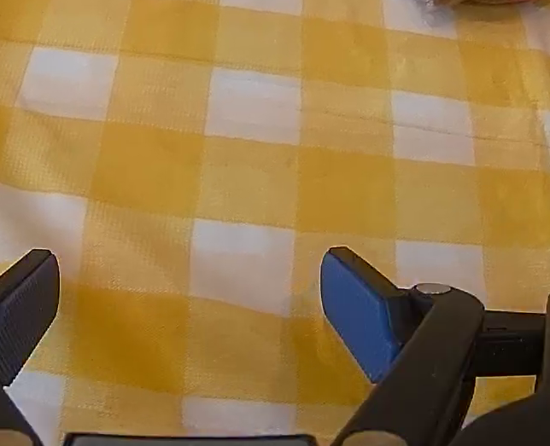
1. Where in the image do you see a checked yellow tablecloth, and how far from the camera (in m)?
(14,17), 0.209 m
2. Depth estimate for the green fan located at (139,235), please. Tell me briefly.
This photo doesn't show any green fan.
